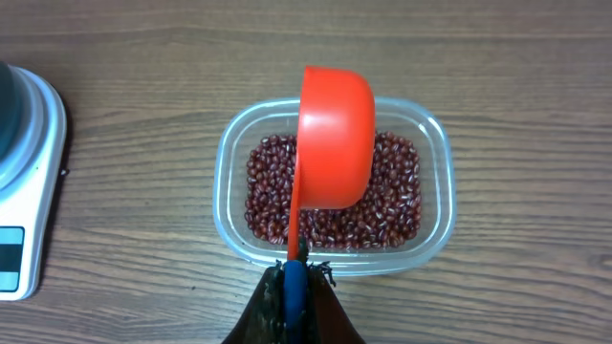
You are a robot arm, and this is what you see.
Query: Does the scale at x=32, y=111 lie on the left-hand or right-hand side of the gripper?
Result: left
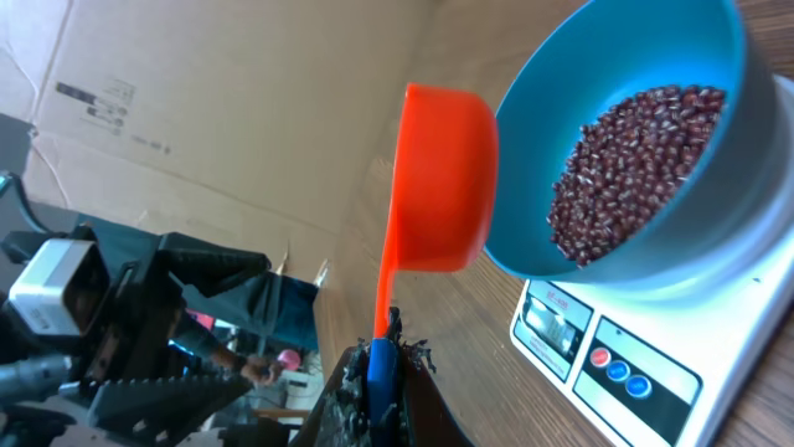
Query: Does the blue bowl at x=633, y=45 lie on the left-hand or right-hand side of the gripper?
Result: right
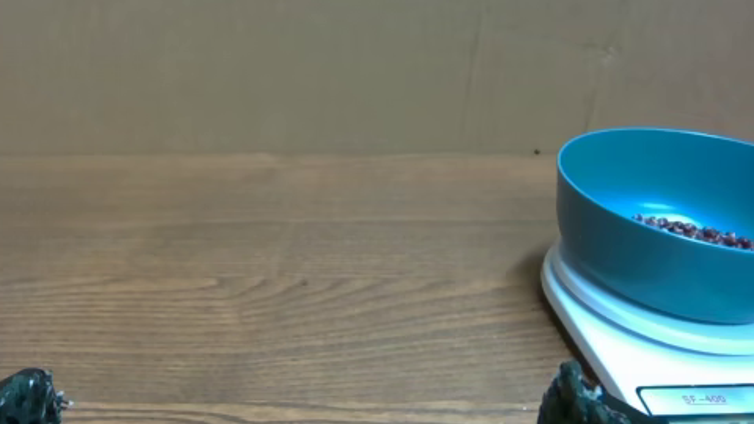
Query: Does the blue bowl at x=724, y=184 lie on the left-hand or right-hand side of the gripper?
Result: right
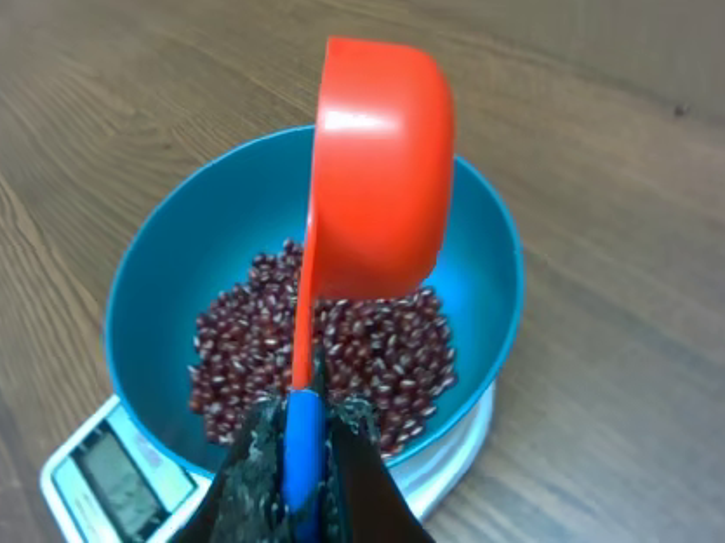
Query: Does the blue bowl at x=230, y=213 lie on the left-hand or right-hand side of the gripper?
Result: left
